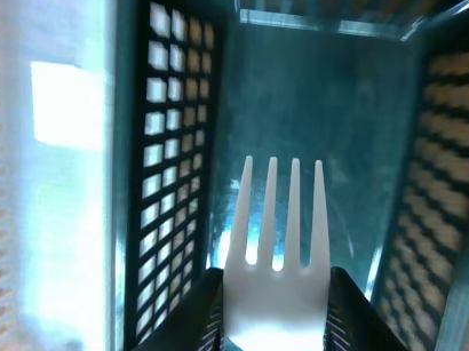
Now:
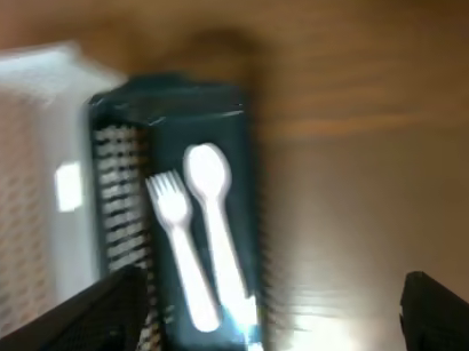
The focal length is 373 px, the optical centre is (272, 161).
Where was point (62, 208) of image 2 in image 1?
[44, 141]
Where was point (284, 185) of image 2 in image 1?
hidden
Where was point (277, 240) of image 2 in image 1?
hidden
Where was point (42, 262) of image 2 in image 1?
[3, 225]
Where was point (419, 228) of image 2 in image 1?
out of view
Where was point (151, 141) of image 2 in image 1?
[227, 55]
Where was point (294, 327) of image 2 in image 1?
out of view
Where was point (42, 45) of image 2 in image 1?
out of view
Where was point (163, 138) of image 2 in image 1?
[250, 55]
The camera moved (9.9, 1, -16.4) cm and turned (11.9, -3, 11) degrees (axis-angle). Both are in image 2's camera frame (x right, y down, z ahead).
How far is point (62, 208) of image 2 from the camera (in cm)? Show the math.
Same point in image 1: (44, 141)
Lens distortion: small
With the camera's turn undone = (44, 141) rotated by (-11.9, 3, -11) degrees = (73, 260)
Parallax in y = 260 - 208 = 52 px
Pixels from centre = 260 - 161 = 99 px
Depth = (focal length · move down - pixels from centre · move ahead) / parallax = (373 · 1 - 99 · (-16.4)) / 52 = (373 - (-1623.6)) / 52 = 1996.6 / 52 = 38.4 cm
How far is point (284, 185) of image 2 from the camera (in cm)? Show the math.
Same point in image 1: hidden, so can't triangulate
Depth ≈ 35.1 cm
